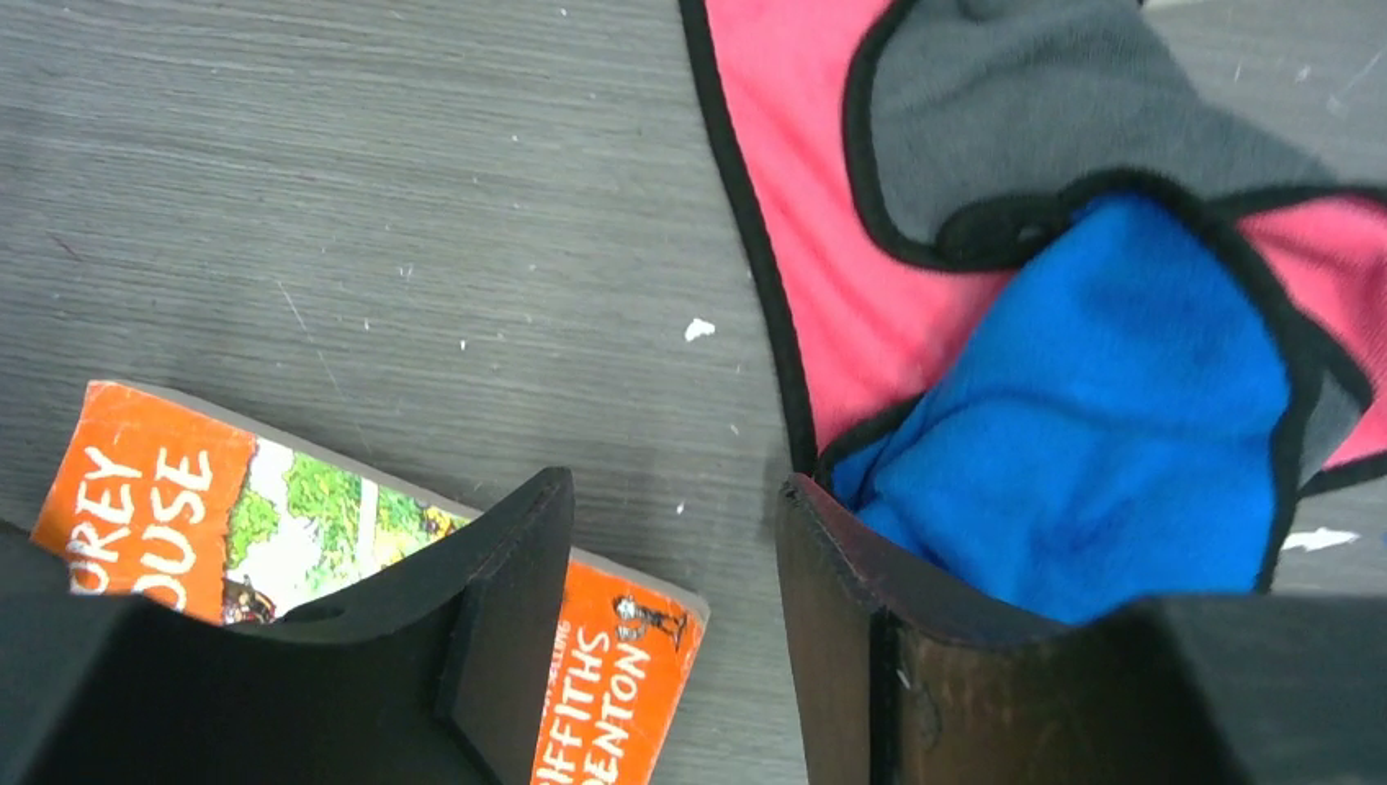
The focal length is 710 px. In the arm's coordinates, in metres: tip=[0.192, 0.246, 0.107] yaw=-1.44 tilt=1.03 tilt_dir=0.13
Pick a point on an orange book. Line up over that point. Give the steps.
Orange book: at (210, 515)
Where the gripper would land: (674, 496)
Error right in the picture ≈ -0.138 m
Error up in the picture ≈ -0.007 m
Picture right, in the arm's axes = (cos(yaw), sin(yaw)) = (cos(-1.44), sin(-1.44)) = (0.130, -0.991)
Picture up, in the arm's axes = (-sin(yaw), cos(yaw)) = (0.991, 0.130)
Move = error right × picture right + error up × picture up = -0.138 × (0.130, -0.991) + (-0.007) × (0.991, 0.130) = (-0.025, 0.136) m
Goal = tip + move = (0.192, 0.246) + (-0.025, 0.136) = (0.167, 0.382) m
Distance to move = √((-0.025)² + 0.136²) = 0.138 m
Already lined up (within 0.02 m)? 0.138 ≥ 0.02, so no
